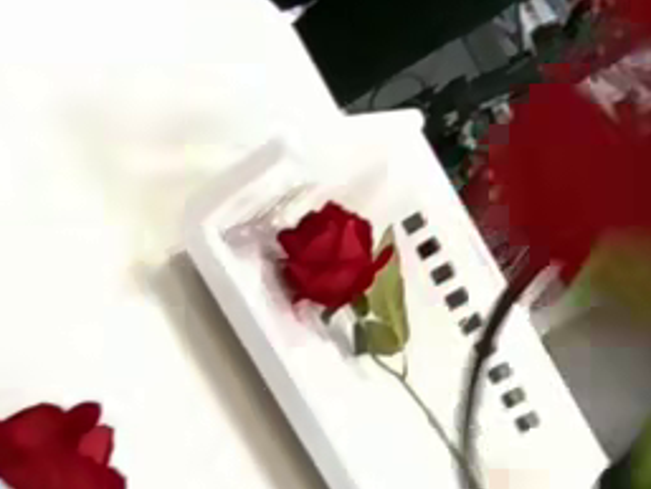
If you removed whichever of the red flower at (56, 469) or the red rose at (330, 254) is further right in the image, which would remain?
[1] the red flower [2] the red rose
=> 1
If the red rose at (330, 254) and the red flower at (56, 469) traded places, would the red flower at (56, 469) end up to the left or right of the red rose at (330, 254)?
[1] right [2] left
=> 1
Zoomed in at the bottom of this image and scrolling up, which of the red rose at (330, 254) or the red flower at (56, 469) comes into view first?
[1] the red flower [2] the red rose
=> 1
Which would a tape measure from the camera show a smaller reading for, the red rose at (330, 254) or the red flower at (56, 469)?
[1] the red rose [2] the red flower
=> 2
